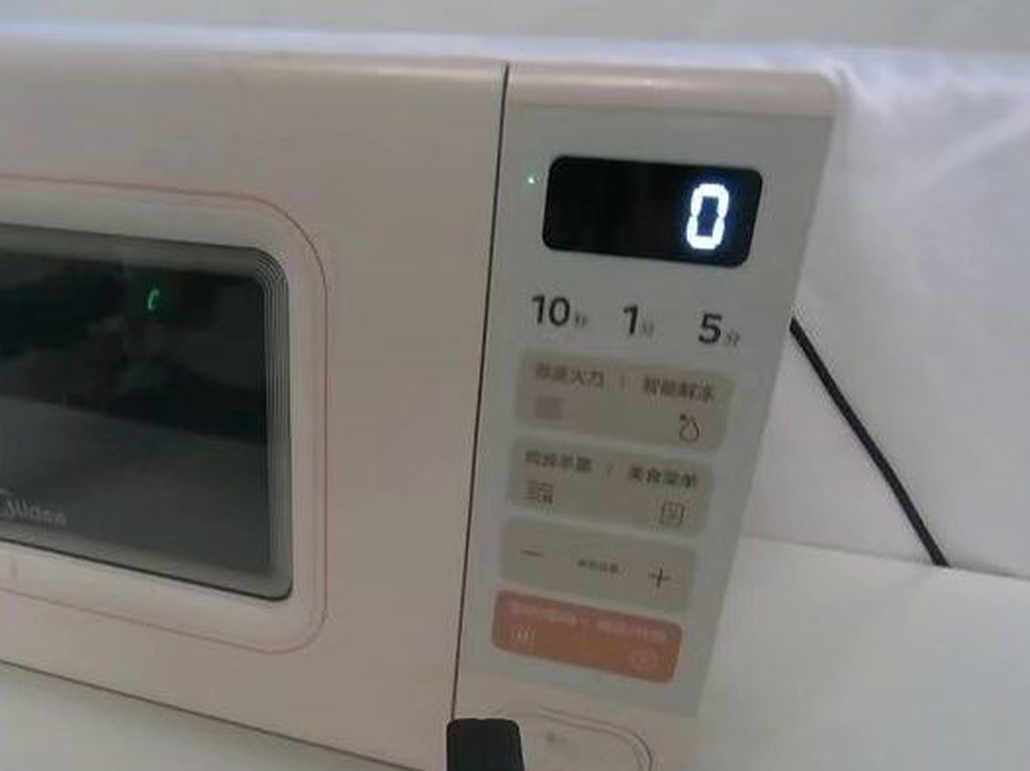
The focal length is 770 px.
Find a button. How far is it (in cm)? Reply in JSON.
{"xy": [564, 558], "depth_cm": 24.0}
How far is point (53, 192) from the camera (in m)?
0.245
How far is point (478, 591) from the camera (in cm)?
25.3
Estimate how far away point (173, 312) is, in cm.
25.2
